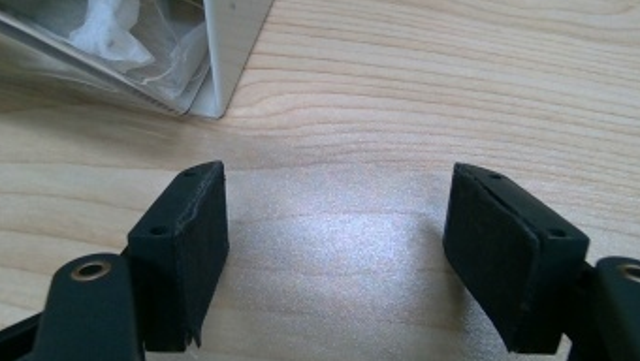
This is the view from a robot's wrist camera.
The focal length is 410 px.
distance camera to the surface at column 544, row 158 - 12.3 cm
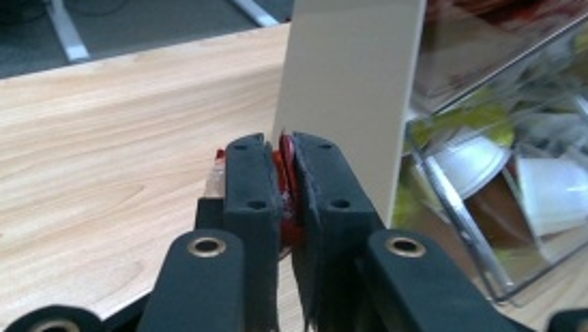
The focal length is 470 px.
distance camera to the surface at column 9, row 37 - 150.9 cm
